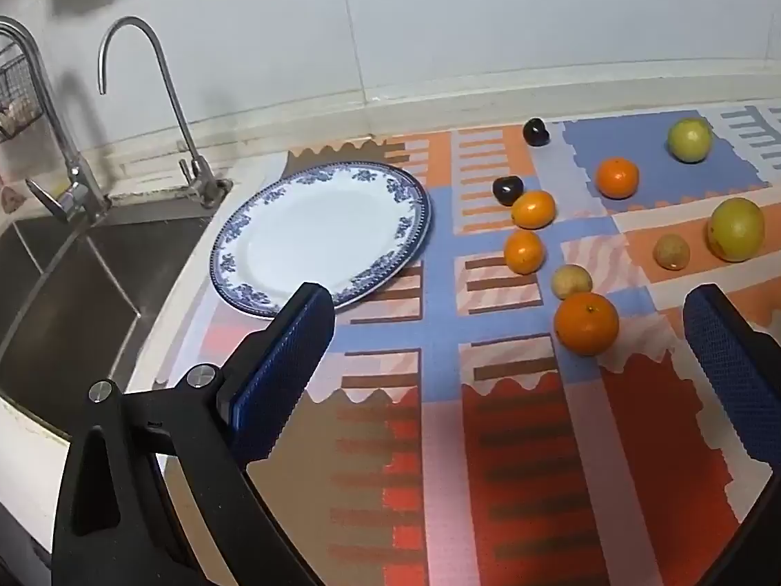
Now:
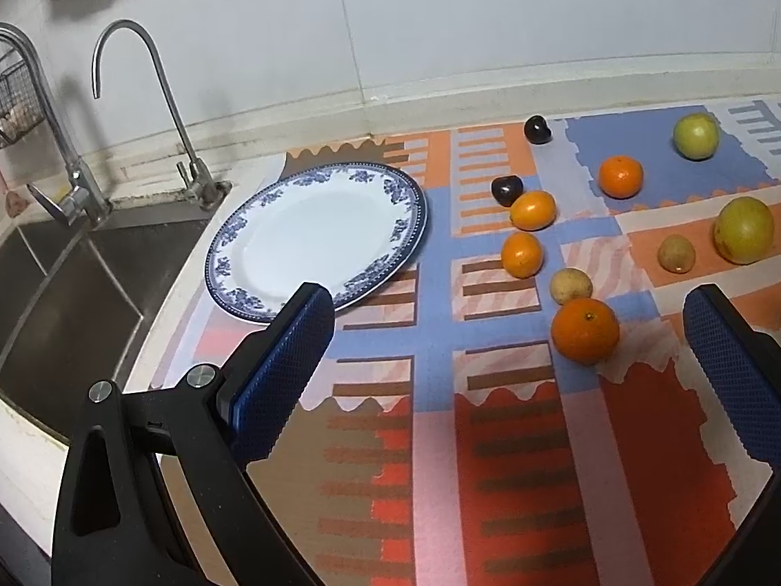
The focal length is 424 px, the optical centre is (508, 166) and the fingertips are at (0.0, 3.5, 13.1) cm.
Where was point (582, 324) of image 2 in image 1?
[584, 317]
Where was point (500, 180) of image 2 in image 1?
[501, 181]
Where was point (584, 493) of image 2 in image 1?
[588, 479]
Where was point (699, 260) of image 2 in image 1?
[693, 258]
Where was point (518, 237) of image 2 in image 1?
[520, 235]
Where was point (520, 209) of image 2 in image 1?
[521, 208]
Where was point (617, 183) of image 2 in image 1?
[614, 184]
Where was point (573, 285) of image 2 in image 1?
[574, 280]
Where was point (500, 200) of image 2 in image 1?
[501, 199]
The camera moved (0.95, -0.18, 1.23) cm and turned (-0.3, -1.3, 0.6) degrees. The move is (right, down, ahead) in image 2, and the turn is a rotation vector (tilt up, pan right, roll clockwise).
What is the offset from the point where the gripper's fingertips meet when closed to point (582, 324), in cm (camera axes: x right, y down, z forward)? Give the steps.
Match in image 1: (584, 317)
Lens distortion: small
Corrected for the turn = (584, 317) rotated by (0.3, 1.3, -0.6) degrees = (595, 314)
Disparity in x = 595 - 582 = 13 px
Pixels from centre = 595 - 508 = 87 px
Depth = (focal length × move right - pixels from centre × move ahead) / disparity = (424 × 0.95 - 87 × 1.23) / 13 = (402.8 - 107.01) / 13 = 295.79 / 13 = 22.8 cm
Right of the camera ≈ 4.3 cm
Down from the camera ≈ 9.0 cm
From the fingertips = (right, down, depth) - fingertips = (4.3, 9.0, 22.8) - (0.0, 3.5, 13.1) = (4.3, 5.5, 9.7) cm
Between the fingers? no
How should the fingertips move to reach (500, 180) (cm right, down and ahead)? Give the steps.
Match in image 1: (501, 181)
Lens distortion: small
Corrected for the turn = (501, 181) rotated by (0.3, 1.3, -0.6) degrees = (511, 179)
Disparity in x = 511 - 500 = 11 px
Pixels from centre = 511 - 508 = 3 px
Depth = (focal length × move right - pixels from centre × move ahead) / disparity = (424 × 0.95 - 3 × 1.23) / 11 = (402.8 - 3.69) / 11 = 399.11 / 11 = 36.3 cm
Right of the camera = (x - centre x) × depth / focal length = (500 - 508) × 36.3 / 424 = -0.7 cm
Down from the camera = (y - centre y) × depth / focal length = (180 - 166) × 36.3 / 424 = 1.2 cm
From the fingertips = (right, down, depth) - fingertips = (-0.7, 1.2, 36.3) - (0.0, 3.5, 13.1) = (-0.7, -2.3, 23.2) cm
Between the fingers? no
